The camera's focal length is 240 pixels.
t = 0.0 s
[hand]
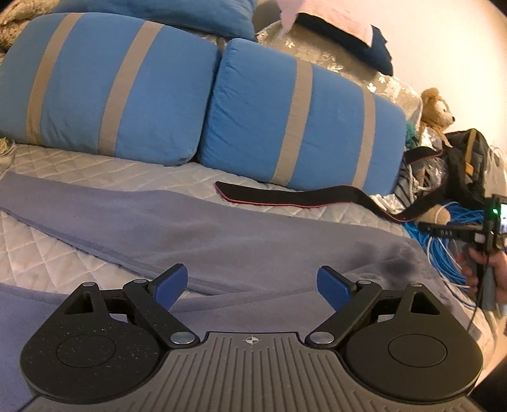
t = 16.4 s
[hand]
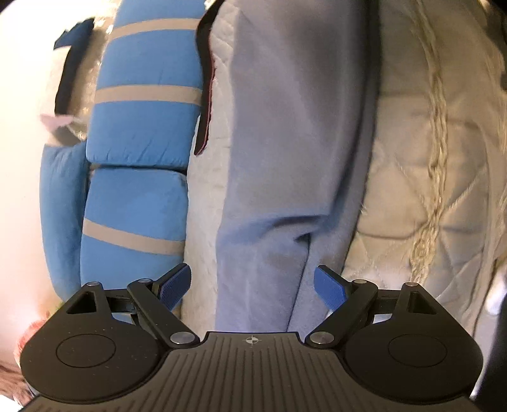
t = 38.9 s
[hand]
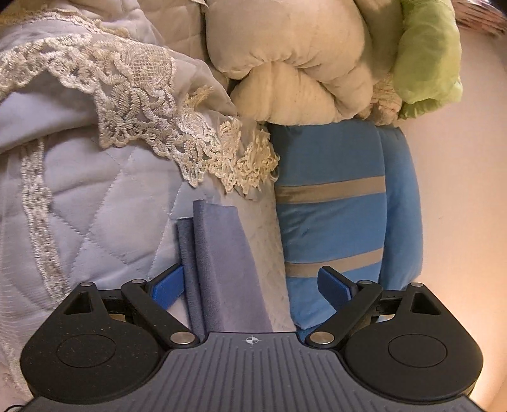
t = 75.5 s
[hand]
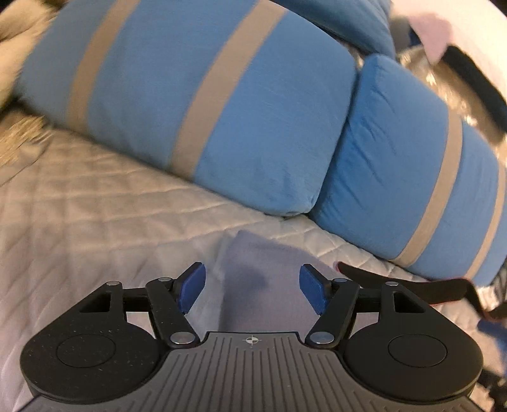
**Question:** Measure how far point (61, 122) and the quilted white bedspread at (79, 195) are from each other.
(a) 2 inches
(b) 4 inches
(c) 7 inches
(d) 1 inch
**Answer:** c

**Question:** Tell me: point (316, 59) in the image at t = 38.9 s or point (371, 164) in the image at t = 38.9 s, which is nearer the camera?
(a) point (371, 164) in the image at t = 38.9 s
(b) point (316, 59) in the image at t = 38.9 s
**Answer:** b

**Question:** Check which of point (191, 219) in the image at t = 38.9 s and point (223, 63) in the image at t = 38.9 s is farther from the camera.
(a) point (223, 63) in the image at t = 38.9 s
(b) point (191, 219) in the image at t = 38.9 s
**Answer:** a

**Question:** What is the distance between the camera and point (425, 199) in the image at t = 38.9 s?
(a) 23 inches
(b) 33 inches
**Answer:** b

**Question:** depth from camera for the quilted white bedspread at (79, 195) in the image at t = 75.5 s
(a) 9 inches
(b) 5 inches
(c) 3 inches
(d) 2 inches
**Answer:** a

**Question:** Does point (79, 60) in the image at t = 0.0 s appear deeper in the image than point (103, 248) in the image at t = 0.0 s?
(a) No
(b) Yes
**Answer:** b

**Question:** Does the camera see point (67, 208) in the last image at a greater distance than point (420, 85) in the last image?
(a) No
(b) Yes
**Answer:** a

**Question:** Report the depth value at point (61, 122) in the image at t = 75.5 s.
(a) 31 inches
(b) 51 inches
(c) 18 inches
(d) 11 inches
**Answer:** d

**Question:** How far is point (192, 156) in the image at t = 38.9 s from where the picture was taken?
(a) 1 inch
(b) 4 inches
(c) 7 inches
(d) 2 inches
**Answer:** c

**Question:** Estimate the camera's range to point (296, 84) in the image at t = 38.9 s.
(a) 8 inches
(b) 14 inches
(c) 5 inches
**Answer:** b

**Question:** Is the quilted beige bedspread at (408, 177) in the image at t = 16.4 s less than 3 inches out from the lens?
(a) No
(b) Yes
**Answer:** a

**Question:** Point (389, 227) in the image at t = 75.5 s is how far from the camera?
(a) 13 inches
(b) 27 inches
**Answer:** a

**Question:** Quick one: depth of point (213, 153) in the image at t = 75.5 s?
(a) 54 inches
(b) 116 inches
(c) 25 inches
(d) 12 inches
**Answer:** d

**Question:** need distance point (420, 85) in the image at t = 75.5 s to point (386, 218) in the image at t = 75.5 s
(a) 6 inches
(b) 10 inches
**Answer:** b

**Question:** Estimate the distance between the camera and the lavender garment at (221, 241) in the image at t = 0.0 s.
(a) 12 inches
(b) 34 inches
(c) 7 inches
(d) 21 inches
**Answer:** a

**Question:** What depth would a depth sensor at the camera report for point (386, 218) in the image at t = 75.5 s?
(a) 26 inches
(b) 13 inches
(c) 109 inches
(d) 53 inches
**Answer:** b

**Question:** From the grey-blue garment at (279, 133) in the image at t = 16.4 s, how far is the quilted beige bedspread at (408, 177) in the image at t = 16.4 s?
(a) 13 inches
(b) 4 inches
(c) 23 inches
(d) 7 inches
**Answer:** b

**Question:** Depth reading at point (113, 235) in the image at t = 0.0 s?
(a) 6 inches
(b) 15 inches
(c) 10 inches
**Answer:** c

